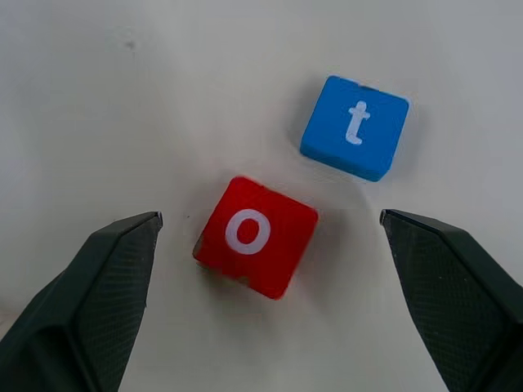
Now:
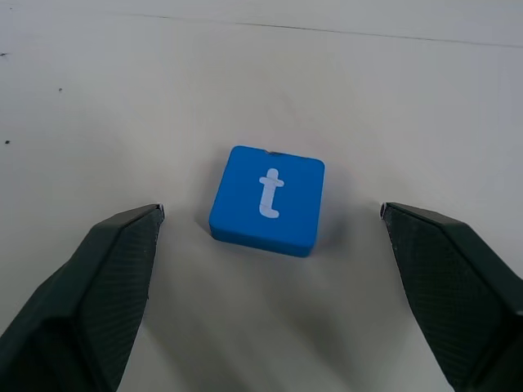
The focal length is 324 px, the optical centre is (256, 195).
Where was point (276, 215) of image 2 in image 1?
moved
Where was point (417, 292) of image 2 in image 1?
on the gripper
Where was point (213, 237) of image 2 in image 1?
moved
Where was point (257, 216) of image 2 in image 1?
moved
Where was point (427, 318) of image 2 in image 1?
on the gripper
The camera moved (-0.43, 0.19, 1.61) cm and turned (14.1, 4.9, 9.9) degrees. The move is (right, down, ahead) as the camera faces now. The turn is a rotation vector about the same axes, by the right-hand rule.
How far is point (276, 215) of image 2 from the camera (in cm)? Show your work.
Match in image 1: it moved, so can't triangulate
Depth by eye: about 9.4 cm
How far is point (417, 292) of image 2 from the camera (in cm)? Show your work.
Match in image 1: it moves with the camera, so can't triangulate
Depth by eye: about 8.0 cm
